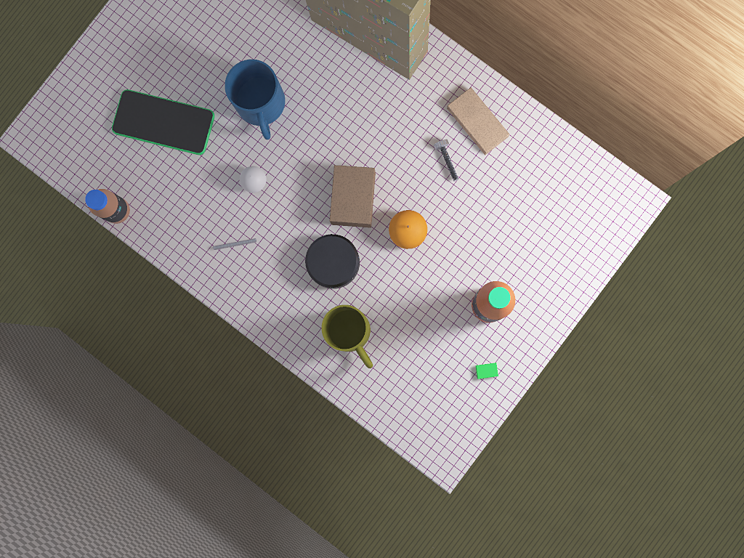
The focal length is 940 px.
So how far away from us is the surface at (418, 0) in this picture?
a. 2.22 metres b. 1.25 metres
b

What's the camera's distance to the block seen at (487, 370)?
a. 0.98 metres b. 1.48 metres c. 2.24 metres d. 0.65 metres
b

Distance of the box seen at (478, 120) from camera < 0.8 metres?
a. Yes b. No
b

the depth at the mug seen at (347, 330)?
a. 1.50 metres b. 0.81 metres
a

